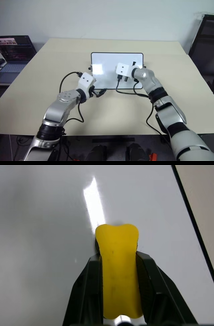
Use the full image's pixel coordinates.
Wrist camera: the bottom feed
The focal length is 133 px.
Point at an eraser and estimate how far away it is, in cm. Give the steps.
Location: (118, 266)
Endpoints: (116, 225), (121, 314)
Apparent size = √((121 − 116)² + (314 − 225)²) = 89 px
Real size ≈ 6.1 cm
Depth = focal length × real size ÷ apparent size = 133 × 6.1 ÷ 89 = 9.1 cm
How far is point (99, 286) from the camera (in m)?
0.06
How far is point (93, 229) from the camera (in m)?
0.12
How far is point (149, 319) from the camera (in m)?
0.07
